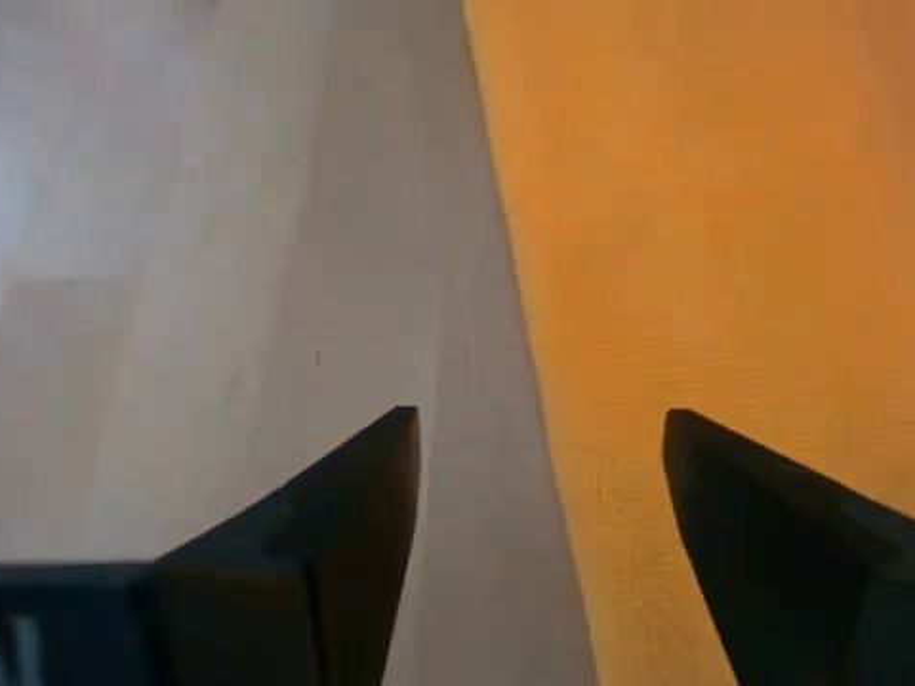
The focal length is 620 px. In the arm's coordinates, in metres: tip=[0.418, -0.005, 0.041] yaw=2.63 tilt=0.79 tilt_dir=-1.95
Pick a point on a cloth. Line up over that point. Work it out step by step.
Cloth: pixel (795, 248)
Going straight down, the gripper lands at: (552, 501)
Offset right in the image ≈ 0.068 m
Offset up in the image ≈ 0.065 m
Image right, in the arm's axes = (cos(yaw), sin(yaw)) = (cos(2.63), sin(2.63)) = (-0.872, 0.490)
Image up, in the arm's axes = (-sin(yaw), cos(yaw)) = (-0.490, -0.872)
Move = offset right × image right + offset up × image up = 0.068 × (-0.872, 0.490) + 0.065 × (-0.490, -0.872) = (-0.091, -0.023) m
New position = tip + move = (0.418, -0.005) + (-0.091, -0.023) = (0.327, -0.028) m
Distance to move = √((-0.091)² + (-0.023)²) = 0.094 m
Lined up already (within 0.02 m)? 0.094 ≥ 0.02, so no
